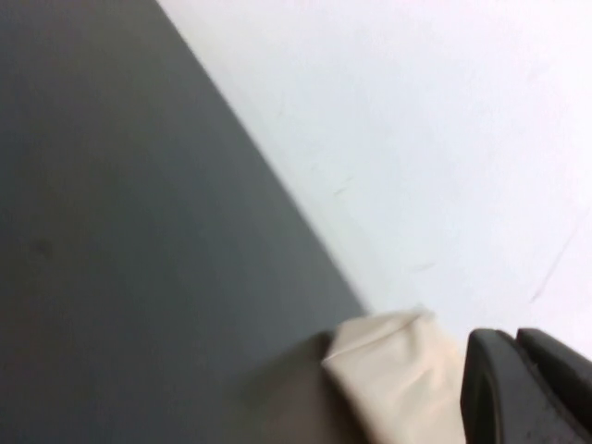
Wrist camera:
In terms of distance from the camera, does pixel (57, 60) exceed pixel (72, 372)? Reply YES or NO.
YES
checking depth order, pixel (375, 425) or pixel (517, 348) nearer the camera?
That would be pixel (517, 348).
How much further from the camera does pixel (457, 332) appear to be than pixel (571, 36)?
Estimated 14.2 centimeters.
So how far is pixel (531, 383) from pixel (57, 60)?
Around 29.0 centimeters, point to point.
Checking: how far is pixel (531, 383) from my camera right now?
I'd say 8.8 centimeters.
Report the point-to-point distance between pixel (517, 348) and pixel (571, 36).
~49.5 centimeters
